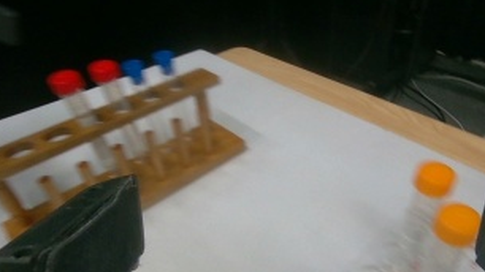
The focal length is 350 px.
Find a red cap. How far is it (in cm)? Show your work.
Pixel: (65, 81)
Endpoints: (50, 87), (81, 76)
Apparent size = sqrt((81 - 50)^2 + (87 - 76)^2) = 33 px
Real size: about 2.4 cm
Distance = focal length * real size / apparent size = 350 * 2.4 / 33 = 25.5 cm
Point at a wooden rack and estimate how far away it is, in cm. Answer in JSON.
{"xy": [176, 158], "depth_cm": 37.6}
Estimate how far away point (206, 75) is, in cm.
37.8
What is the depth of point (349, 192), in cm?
35.1
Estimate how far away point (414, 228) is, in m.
0.21
